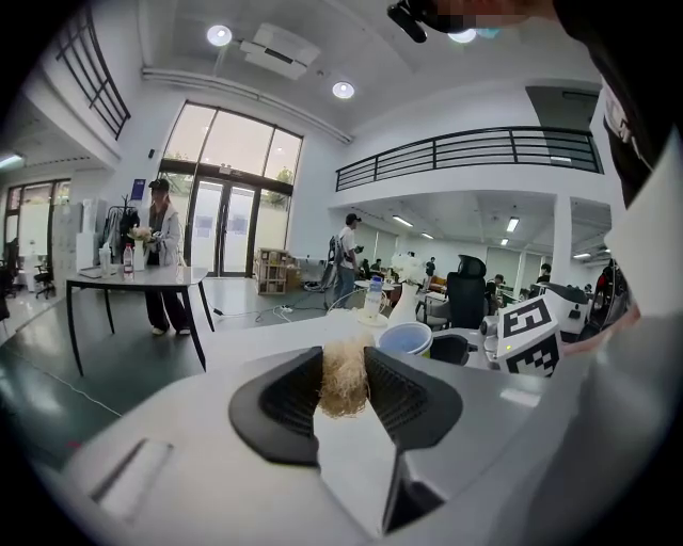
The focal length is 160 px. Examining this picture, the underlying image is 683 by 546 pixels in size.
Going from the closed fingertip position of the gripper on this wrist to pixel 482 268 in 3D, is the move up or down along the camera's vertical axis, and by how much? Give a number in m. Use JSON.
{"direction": "up", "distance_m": 0.070}

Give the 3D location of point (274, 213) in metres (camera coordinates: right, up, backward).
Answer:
(-1.778, 1.550, -4.103)

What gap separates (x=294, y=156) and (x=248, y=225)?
2420 mm

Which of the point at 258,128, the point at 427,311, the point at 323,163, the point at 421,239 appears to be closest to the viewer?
the point at 427,311

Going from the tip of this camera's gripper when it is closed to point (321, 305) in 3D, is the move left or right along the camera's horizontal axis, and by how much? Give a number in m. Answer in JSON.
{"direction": "left", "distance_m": 0.336}

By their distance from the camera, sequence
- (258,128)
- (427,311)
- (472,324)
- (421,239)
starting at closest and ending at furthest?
(472,324) → (427,311) → (258,128) → (421,239)

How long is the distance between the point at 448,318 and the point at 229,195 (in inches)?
188.45

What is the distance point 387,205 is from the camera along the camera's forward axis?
4.188 meters

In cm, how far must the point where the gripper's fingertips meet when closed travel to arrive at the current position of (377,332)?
52.0

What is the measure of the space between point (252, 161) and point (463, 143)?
15.574 ft

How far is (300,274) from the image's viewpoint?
3.869 m

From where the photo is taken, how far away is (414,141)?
2849 millimetres

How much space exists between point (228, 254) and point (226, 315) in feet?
7.466

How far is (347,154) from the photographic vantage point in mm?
4487

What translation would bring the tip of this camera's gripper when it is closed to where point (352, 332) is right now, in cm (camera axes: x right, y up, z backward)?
(3.9, -17.1, -45.1)

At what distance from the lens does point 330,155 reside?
4.432 m

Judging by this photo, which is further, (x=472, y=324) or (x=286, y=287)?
(x=286, y=287)

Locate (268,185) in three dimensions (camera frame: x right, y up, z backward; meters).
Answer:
(-1.878, 2.251, -3.753)

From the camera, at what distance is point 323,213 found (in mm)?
4662

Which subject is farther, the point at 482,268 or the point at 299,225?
the point at 299,225

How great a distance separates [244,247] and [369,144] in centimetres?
442.8

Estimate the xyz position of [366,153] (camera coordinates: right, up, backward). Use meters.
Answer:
(0.746, 3.285, -3.891)

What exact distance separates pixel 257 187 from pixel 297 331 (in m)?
4.335

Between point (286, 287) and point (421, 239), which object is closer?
point (286, 287)

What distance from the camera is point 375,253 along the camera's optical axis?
632.0 cm

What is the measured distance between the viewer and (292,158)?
13.171 ft

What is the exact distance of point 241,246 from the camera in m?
3.732
